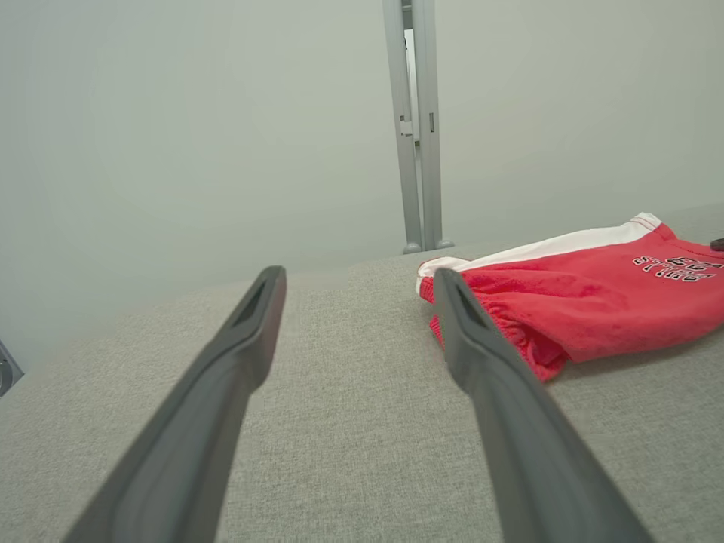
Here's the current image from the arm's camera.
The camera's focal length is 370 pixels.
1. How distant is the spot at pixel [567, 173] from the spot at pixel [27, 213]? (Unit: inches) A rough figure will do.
about 43 inches
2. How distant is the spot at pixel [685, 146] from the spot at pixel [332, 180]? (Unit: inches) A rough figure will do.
about 29 inches
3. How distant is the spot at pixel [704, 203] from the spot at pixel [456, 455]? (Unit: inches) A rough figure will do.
about 38 inches
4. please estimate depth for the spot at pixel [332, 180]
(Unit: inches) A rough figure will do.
about 29 inches
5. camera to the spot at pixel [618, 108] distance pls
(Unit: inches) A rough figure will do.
about 28 inches
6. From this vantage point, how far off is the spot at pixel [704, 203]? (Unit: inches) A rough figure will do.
about 32 inches
